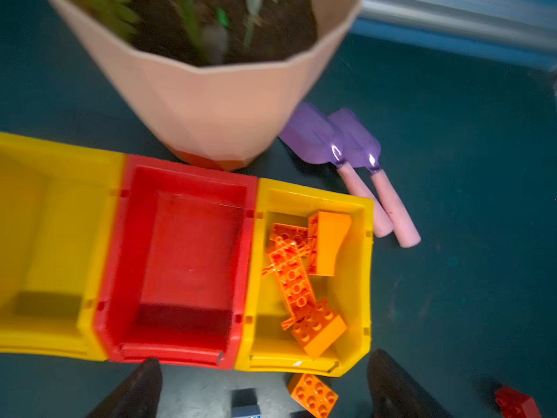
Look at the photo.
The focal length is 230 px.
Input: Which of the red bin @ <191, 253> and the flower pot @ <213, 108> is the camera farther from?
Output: The red bin is the more distant one.
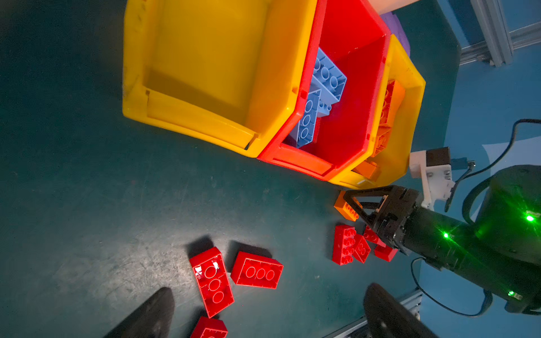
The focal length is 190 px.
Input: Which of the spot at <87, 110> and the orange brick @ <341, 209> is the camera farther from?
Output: The orange brick @ <341, 209> is the more distant one.
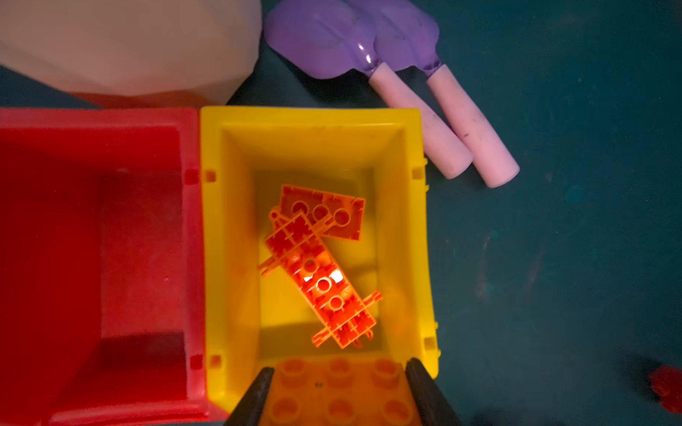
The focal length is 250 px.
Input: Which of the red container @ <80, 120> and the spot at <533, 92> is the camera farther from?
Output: The spot at <533, 92> is the more distant one.
